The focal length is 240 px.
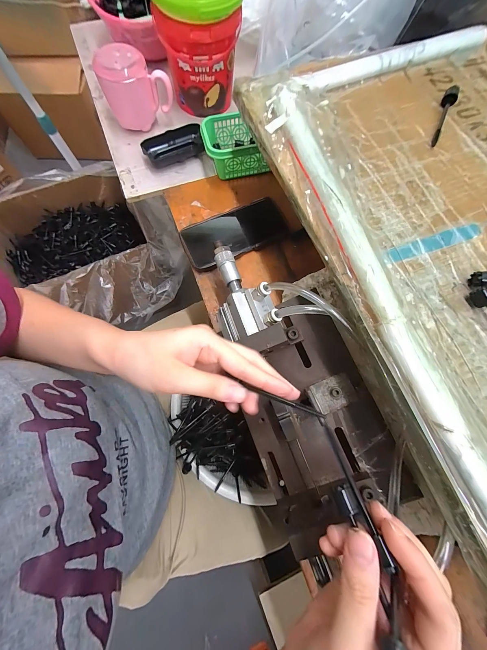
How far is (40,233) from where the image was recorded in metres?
0.781

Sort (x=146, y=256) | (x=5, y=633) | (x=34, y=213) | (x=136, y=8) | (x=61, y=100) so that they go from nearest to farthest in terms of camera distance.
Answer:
1. (x=5, y=633)
2. (x=136, y=8)
3. (x=146, y=256)
4. (x=34, y=213)
5. (x=61, y=100)

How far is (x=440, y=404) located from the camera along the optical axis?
0.603 ft

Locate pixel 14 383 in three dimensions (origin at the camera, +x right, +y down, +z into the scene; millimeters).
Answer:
(-169, 43, 178)

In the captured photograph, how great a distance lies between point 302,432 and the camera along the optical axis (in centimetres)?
28.2

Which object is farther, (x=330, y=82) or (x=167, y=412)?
(x=167, y=412)

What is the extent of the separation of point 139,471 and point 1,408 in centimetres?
17.7

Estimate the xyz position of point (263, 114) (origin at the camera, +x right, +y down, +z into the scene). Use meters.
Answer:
(0.023, -0.244, 0.280)

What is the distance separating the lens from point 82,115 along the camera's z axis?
112.3 cm

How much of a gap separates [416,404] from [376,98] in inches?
14.22

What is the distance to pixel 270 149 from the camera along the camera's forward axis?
27.6cm

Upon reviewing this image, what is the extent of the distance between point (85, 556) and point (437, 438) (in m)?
0.271

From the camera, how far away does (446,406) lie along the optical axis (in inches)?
7.21

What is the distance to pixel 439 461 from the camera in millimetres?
185

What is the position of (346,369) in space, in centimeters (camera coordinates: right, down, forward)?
(11.9, 5.1, 27.9)

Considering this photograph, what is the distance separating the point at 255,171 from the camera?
42.2cm

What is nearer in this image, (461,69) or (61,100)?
(461,69)

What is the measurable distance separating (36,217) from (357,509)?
106.8cm

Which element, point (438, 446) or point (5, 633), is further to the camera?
point (438, 446)

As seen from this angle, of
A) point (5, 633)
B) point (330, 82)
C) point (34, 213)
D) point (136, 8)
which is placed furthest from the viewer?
point (34, 213)

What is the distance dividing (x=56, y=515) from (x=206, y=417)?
0.962ft

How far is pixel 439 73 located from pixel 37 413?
0.580 meters

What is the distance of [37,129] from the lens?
1185 mm
